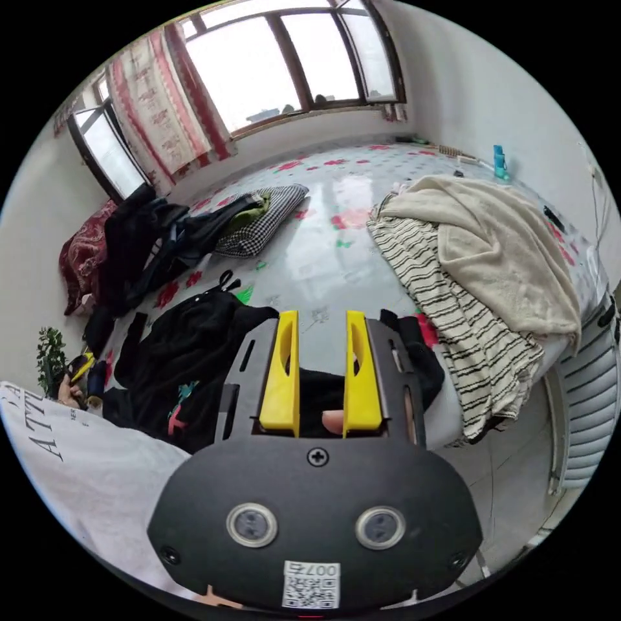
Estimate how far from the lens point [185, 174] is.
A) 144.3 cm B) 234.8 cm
A) 144.3 cm

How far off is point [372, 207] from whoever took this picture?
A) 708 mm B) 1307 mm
A) 708 mm

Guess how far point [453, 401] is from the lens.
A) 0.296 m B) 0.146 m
A) 0.296 m

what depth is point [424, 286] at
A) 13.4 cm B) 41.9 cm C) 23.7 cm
B) 41.9 cm

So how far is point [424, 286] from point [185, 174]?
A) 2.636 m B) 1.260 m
A) 2.636 m

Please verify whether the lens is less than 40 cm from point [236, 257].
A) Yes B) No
B) No

